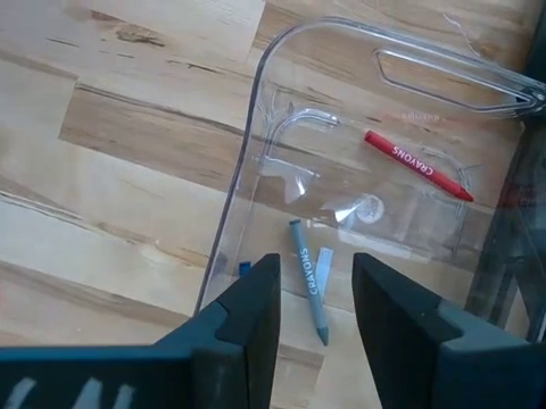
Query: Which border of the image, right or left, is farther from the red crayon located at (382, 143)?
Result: Left
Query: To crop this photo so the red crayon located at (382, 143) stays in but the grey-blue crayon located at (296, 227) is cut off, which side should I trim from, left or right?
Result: Left
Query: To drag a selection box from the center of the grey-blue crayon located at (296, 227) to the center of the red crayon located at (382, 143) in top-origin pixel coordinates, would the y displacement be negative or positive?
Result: Negative
